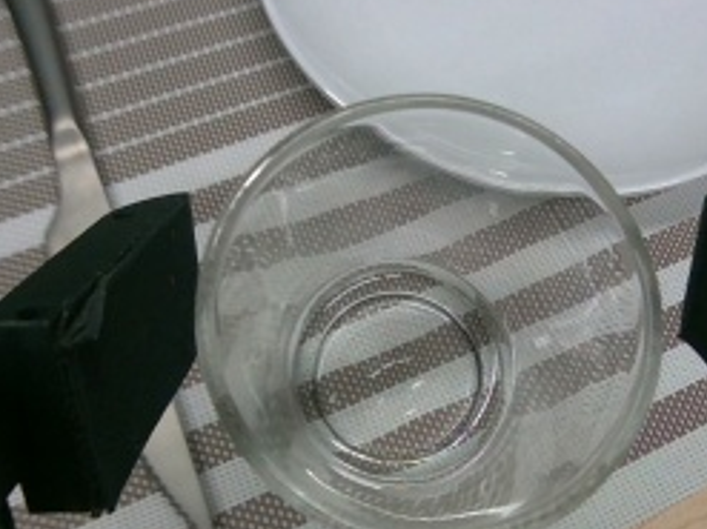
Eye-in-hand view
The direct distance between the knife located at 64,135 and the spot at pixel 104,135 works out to 0.012 metres.
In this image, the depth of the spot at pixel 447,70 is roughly 0.208 metres.
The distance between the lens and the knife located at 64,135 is 0.200 metres.
